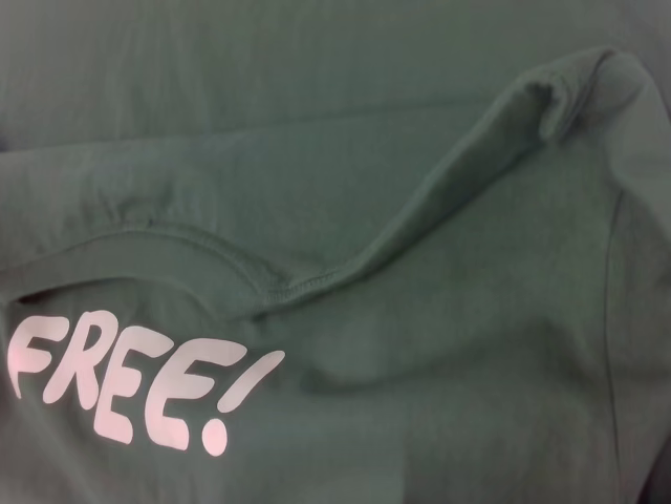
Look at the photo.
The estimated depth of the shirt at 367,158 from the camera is 26.6 centimeters.
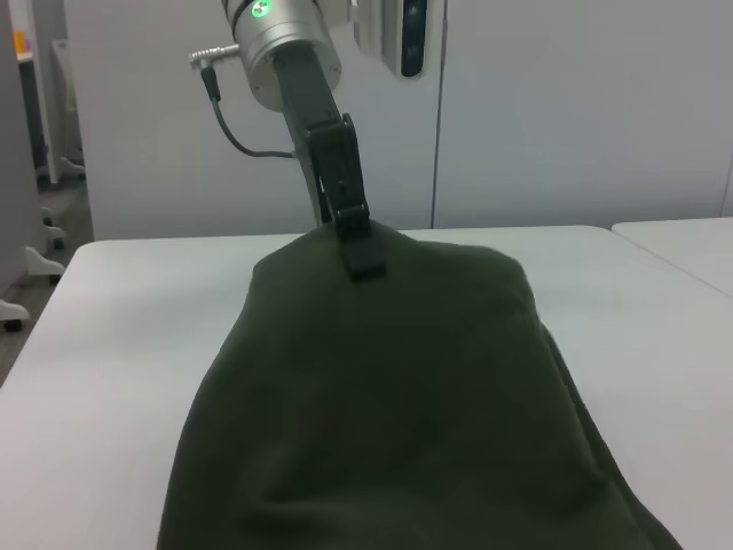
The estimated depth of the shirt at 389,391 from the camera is 34.2 centimeters.
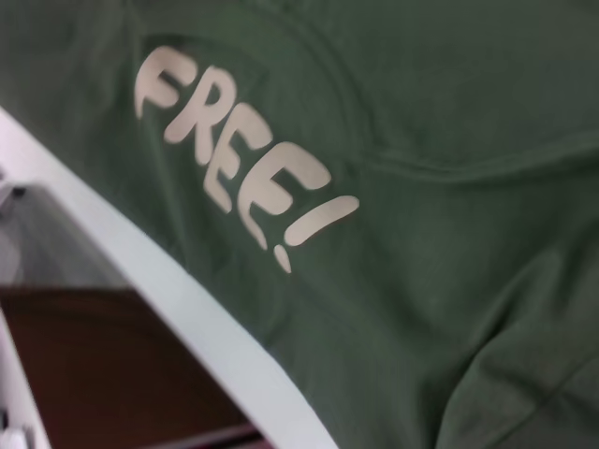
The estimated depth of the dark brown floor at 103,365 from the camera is 73.2 centimeters.
